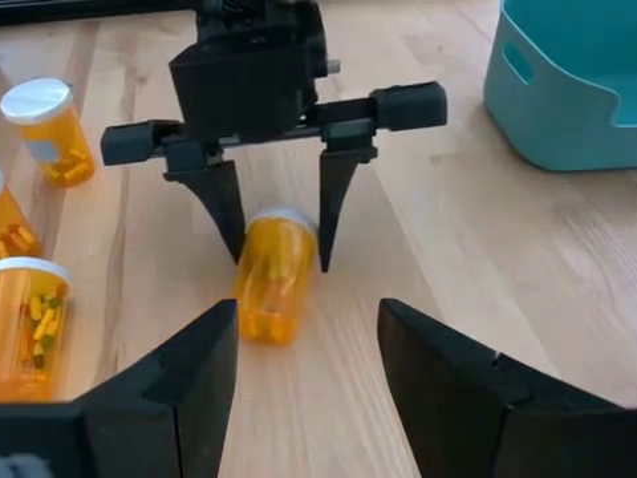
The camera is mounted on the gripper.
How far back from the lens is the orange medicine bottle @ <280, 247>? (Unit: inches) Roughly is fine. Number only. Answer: 9
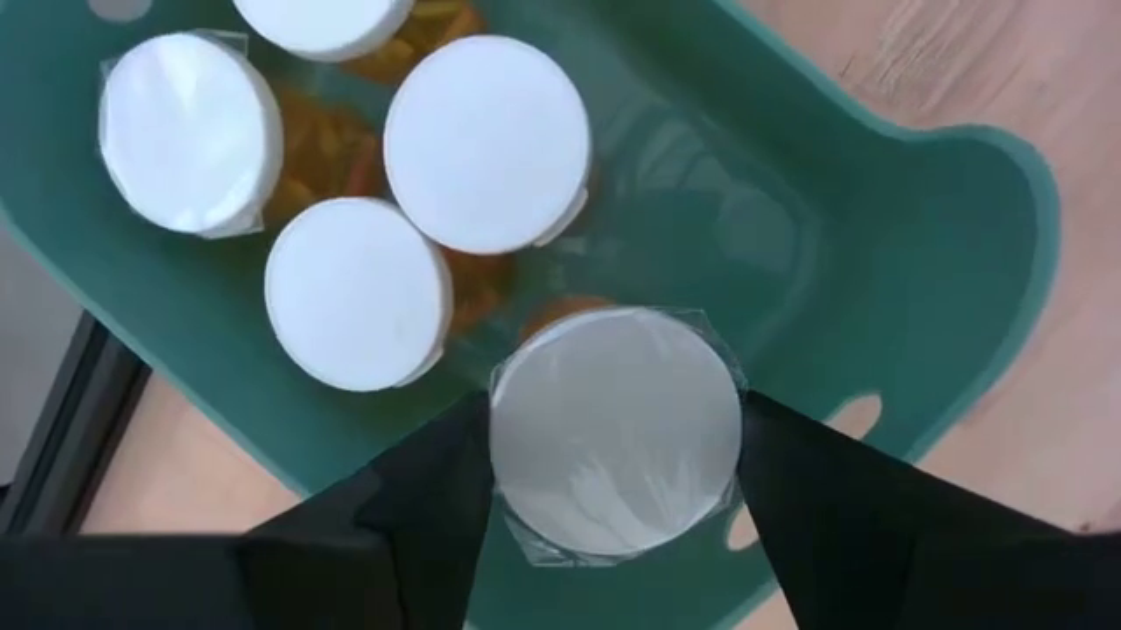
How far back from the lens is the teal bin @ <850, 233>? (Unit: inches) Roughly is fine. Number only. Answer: 6
